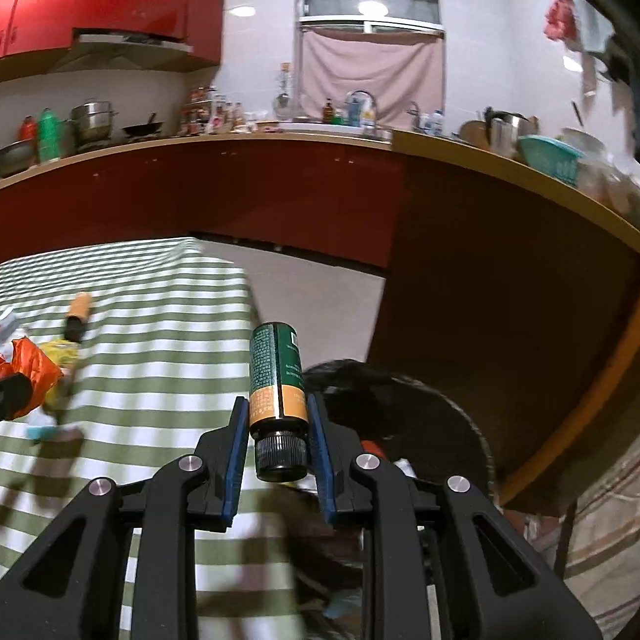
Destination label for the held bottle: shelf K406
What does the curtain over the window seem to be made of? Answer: Fabric
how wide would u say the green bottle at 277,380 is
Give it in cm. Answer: 2.2
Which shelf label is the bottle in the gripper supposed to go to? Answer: The bottle should go to shelf K406.
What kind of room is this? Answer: A kitchen
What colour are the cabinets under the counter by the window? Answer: The cabinets are dark red.
